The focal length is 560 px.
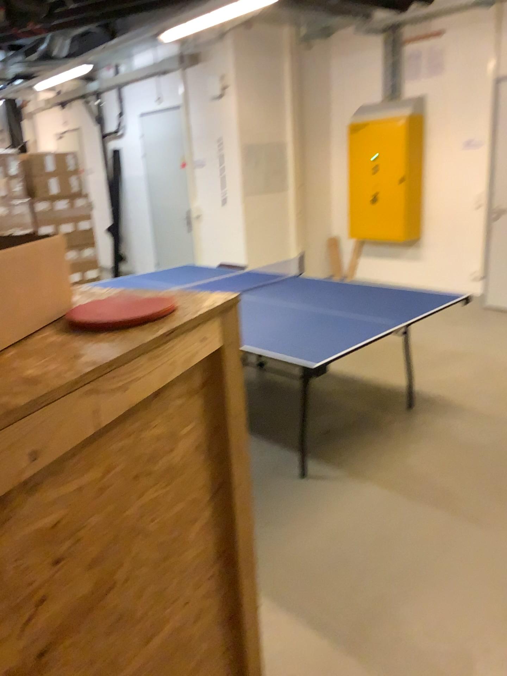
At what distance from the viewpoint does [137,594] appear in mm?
764

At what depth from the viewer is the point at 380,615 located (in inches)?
80.0

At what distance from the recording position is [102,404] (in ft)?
2.10

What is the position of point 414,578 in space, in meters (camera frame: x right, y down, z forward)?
(0.63, 0.97, 2.20)

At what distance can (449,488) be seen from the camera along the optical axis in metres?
2.75

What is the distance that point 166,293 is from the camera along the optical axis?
87cm

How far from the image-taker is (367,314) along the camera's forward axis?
10.2ft

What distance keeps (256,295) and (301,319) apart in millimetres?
518

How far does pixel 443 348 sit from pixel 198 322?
13.4 ft

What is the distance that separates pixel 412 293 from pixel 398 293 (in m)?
0.08

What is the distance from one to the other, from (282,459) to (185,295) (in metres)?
2.41

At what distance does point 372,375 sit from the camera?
4188 millimetres

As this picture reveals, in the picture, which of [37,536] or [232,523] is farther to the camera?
[232,523]

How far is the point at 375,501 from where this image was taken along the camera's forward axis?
270 centimetres

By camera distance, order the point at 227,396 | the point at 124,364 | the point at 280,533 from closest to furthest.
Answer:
1. the point at 124,364
2. the point at 227,396
3. the point at 280,533

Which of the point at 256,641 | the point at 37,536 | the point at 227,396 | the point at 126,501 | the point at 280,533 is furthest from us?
the point at 280,533

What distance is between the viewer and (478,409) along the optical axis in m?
3.50

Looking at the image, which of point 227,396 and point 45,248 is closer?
point 45,248

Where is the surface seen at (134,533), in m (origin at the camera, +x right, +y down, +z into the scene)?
(-0.16, 0.27, 0.75)

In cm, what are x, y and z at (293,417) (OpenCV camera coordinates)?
(26, 56, 364)

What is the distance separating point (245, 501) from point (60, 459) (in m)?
0.50

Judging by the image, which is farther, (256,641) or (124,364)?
(256,641)

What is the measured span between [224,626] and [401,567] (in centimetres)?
146
